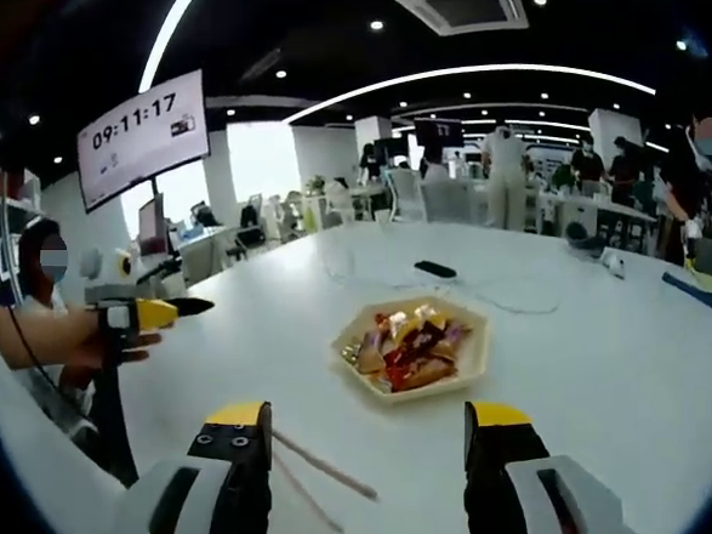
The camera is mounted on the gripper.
The camera sees the pale hexagonal tray @ (476, 352) at a depth of 29.4 centimeters.
The image puts the spot at pixel (495, 391) at a depth of 24.0 centimeters.
The spot at pixel (495, 181) and the spot at pixel (291, 142) differ in depth, and the closer of them is the spot at pixel (495, 181).
The real-world distance between the spot at pixel (352, 339) and the spot at pixel (495, 181) is approximately 217.0 centimeters.
The image puts the spot at pixel (431, 123) at a depth of 247.7 centimeters.
